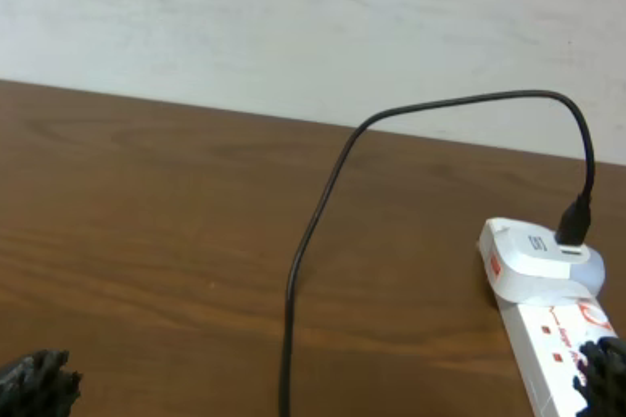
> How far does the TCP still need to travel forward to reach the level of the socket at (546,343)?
17.3 cm.
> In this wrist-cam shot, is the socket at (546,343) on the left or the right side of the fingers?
Right.
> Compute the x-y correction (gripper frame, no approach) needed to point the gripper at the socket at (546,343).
13.7 cm right, 13.1 cm down.
